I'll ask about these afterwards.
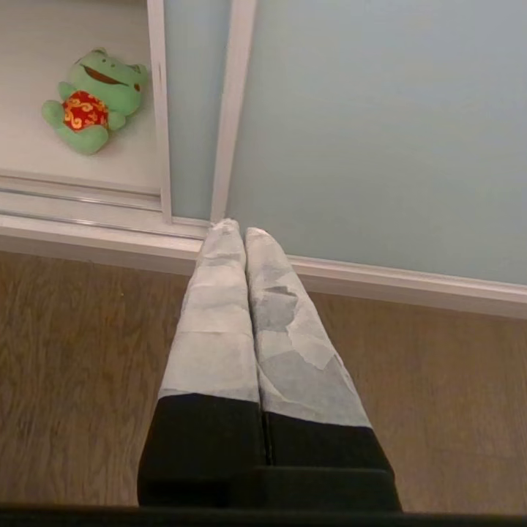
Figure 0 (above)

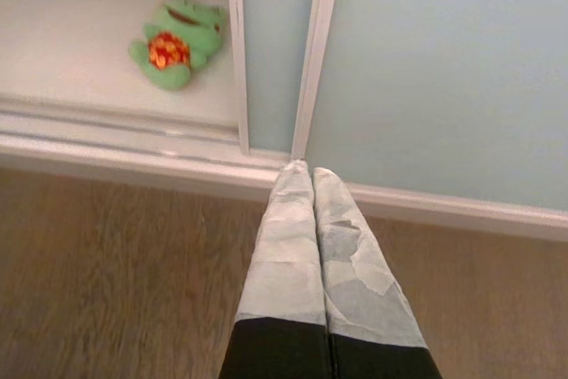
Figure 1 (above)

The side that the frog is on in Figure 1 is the left.
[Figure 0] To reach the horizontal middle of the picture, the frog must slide right.
